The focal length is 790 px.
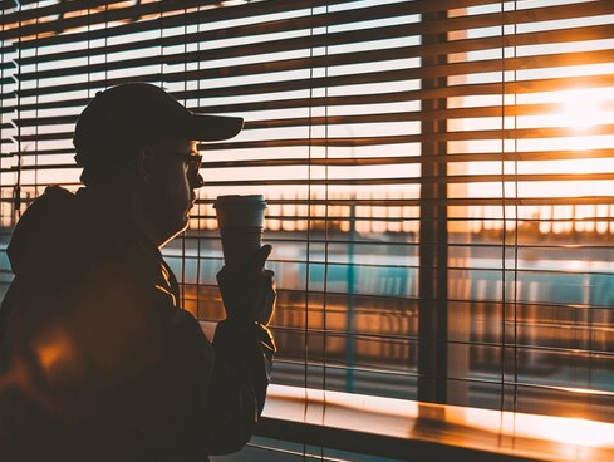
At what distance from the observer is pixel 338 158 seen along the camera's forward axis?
5.29 ft

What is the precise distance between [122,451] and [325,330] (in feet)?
2.13

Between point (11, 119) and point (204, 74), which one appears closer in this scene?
point (204, 74)

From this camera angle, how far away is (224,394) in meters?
1.03

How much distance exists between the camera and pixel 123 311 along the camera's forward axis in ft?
3.29

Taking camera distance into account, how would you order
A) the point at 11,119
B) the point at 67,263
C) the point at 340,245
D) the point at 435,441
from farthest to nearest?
the point at 11,119 → the point at 340,245 → the point at 435,441 → the point at 67,263

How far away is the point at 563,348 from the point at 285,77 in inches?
31.9

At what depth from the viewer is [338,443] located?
142 cm

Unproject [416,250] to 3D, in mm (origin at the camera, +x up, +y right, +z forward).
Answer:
(-38, 214, 1546)

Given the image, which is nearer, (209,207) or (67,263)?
(67,263)

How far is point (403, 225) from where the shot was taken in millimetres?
1554

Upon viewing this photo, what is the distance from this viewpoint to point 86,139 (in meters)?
1.14

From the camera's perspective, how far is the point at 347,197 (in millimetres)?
1608

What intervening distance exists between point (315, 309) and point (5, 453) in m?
0.73

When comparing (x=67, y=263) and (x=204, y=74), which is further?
(x=204, y=74)

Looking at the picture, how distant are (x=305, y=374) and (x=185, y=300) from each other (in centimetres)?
38

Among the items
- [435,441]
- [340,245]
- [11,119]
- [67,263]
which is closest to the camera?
[67,263]

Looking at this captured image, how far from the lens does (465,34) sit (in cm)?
151

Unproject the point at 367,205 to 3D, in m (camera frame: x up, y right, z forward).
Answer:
(0.05, 0.12, 1.59)

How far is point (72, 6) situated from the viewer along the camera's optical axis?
2.05 m

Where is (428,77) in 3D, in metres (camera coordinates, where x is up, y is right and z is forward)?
(0.29, 0.23, 1.49)

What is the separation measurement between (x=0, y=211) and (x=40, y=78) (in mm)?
422

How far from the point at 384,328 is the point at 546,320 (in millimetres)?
11735
